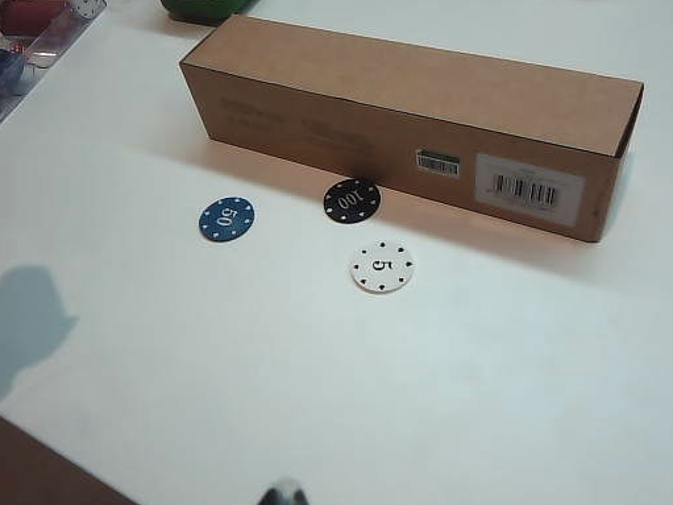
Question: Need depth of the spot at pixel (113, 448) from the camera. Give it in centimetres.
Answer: 32.2 centimetres

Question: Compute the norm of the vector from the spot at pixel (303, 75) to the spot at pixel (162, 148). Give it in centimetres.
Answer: 14.6 centimetres

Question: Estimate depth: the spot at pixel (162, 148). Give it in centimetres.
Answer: 47.3 centimetres

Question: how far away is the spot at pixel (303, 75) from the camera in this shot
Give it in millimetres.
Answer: 389 millimetres

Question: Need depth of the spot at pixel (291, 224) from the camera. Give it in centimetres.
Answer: 40.0 centimetres

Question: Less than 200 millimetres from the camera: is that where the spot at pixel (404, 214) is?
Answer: no

